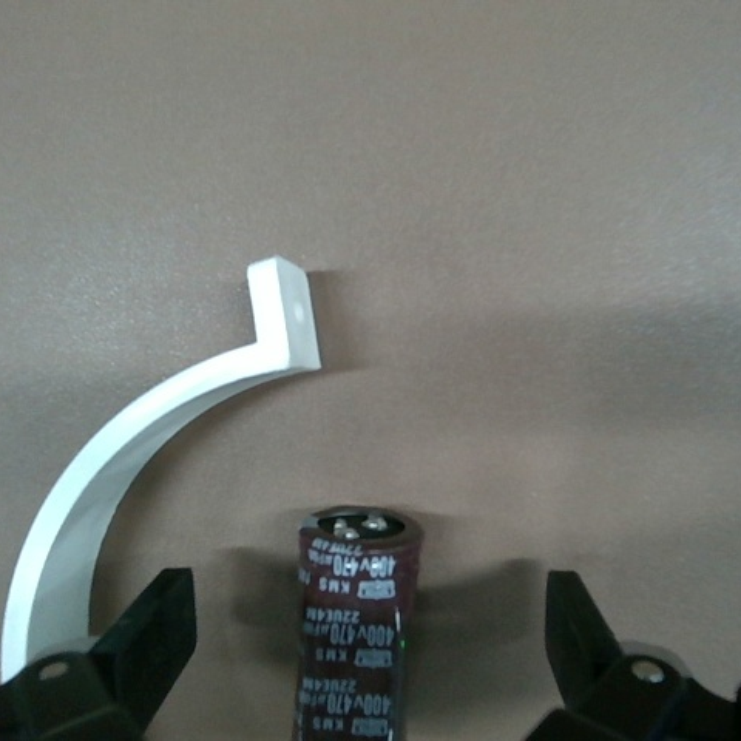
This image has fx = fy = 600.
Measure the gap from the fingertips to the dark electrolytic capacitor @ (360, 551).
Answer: 4.3cm
